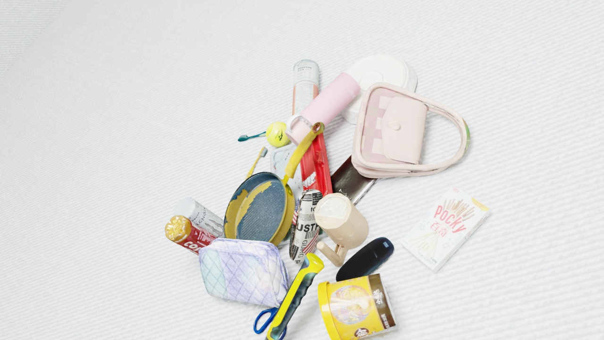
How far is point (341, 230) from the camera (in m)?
0.832
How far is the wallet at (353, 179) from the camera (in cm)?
97.1
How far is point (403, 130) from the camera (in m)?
0.867
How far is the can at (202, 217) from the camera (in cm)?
101.6
